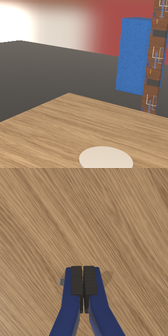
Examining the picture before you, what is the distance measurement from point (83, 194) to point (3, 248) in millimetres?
110

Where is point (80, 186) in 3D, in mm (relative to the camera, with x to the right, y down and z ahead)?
(-4, -71, 224)

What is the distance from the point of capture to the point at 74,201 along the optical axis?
22.7cm

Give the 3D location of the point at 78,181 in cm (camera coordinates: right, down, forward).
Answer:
(-0.6, -7.7, 22.2)

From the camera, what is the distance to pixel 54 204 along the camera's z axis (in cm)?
22.6

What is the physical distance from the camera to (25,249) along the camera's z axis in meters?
0.236

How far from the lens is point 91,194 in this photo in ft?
0.744

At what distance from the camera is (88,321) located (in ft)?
0.878

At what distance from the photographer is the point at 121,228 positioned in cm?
24.0

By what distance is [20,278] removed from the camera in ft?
0.804

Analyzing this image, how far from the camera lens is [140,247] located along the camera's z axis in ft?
0.811

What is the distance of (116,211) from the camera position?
0.767 feet

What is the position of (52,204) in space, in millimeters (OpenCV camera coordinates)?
(-35, -53, 226)

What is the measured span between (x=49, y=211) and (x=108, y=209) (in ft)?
0.219
